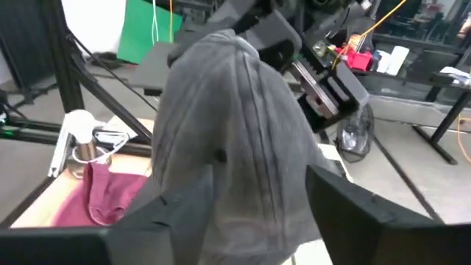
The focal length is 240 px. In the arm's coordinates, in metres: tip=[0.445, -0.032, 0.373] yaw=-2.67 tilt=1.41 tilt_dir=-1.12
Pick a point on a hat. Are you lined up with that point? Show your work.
Hat: at (229, 132)
Going straight down, the gripper lands at: (259, 189)
Offset right in the picture: about -0.017 m
Offset up in the picture: about 0.012 m
Picture right, in the arm's axes = (cos(yaw), sin(yaw)) = (cos(-2.67), sin(-2.67)) = (-0.891, -0.454)
Picture up, in the arm's axes = (-sin(yaw), cos(yaw)) = (0.454, -0.891)
Move = offset right * picture right + offset up * picture up = -0.017 * (-0.891, -0.454) + 0.012 * (0.454, -0.891) = (0.021, -0.003) m
Goal = tip + move = (0.445, -0.032) + (0.021, -0.003) = (0.466, -0.035) m
Length of the move = sqrt(0.021^2 + (-0.003)^2) = 0.021 m
Lined up (within 0.02 m)? 0.021 >= 0.02, so no
